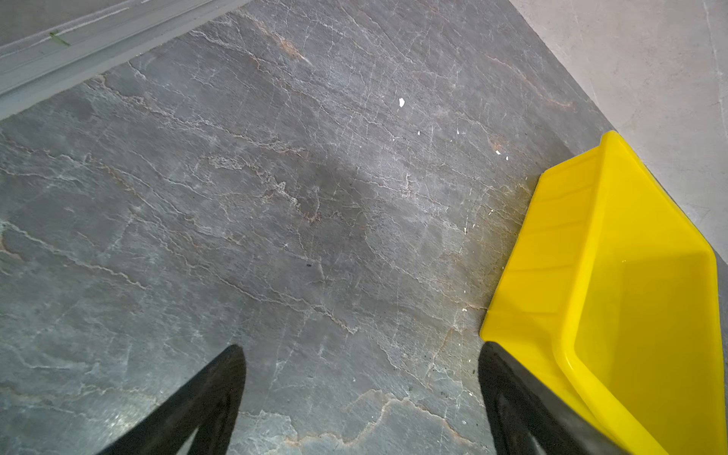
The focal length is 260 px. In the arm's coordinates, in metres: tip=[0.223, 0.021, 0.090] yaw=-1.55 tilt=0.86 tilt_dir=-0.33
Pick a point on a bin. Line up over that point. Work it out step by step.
Bin: at (631, 294)
Going straight down, the gripper lands at: (311, 343)
Gap right in the picture ≈ 0.370 m
Gap up in the picture ≈ 0.033 m
Picture right, in the arm's axes = (cos(yaw), sin(yaw)) = (cos(-1.55), sin(-1.55)) = (0.021, -1.000)
Picture up, in the arm's axes = (-sin(yaw), cos(yaw)) = (1.000, 0.021)
Move = gap right * picture right + gap up * picture up = 0.370 * (0.021, -1.000) + 0.033 * (1.000, 0.021) = (0.041, -0.369) m
New position = tip + move = (0.223, 0.021) + (0.041, -0.369) = (0.264, -0.348) m
Distance to move = sqrt(0.041^2 + (-0.369)^2) = 0.371 m
Lined up to begin with (within 0.02 m)? 0.371 >= 0.02, so no
